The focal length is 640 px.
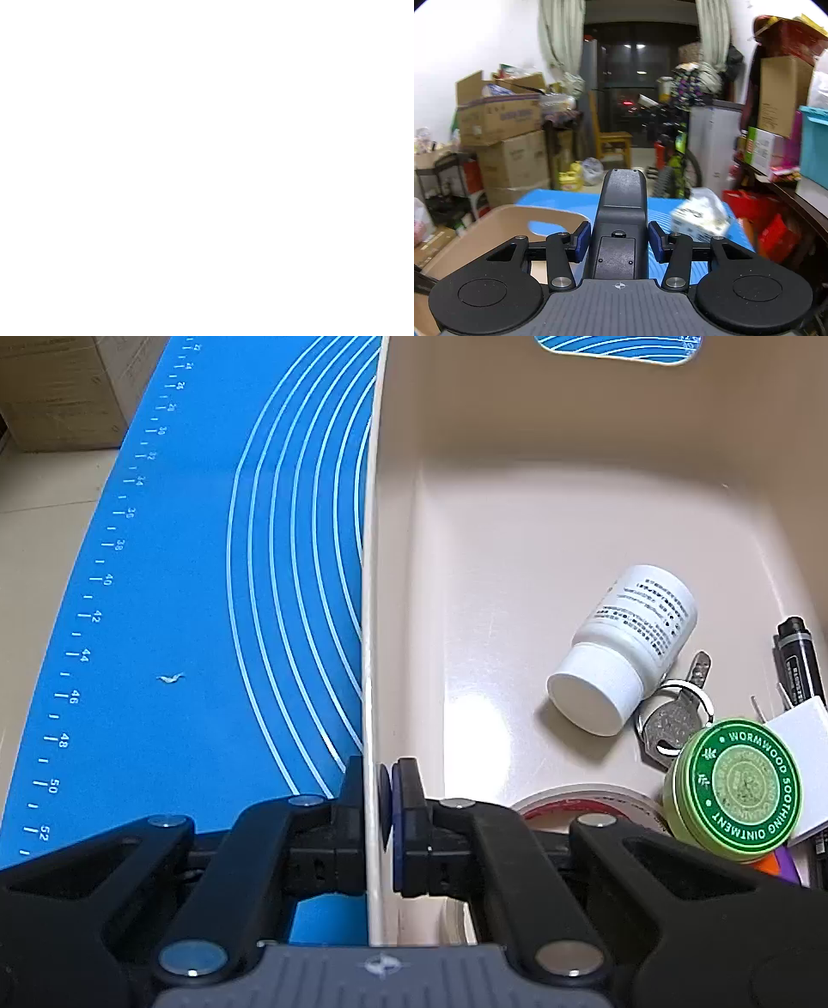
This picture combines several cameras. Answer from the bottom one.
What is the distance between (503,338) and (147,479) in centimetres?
19.0

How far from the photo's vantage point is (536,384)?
27.0 cm

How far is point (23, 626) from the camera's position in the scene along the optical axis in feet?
2.532

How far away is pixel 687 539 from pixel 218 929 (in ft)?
0.941

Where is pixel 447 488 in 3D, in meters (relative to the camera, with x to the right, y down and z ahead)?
(0.016, -0.086, 0.291)

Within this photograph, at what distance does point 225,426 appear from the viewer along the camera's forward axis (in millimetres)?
316

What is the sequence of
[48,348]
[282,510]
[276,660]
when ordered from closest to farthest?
[276,660]
[282,510]
[48,348]

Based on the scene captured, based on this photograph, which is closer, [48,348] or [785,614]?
[785,614]

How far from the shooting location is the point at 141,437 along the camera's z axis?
0.313m

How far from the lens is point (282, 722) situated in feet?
0.800

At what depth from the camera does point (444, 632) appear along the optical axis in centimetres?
26.0

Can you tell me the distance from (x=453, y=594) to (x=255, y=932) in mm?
214

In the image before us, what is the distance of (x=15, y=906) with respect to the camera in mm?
61

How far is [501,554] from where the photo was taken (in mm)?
278

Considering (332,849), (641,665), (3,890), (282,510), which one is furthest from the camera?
(282,510)

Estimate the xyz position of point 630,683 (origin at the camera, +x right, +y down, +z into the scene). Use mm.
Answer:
(76, 5, 217)

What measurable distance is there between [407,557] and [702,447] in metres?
0.172

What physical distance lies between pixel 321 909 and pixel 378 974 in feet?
0.530

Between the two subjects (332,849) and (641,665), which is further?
(641,665)

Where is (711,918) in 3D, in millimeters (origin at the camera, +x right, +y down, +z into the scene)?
(34, 29, 64)

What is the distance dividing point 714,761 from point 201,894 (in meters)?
0.174

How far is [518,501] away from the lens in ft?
0.958

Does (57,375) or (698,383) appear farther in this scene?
(57,375)
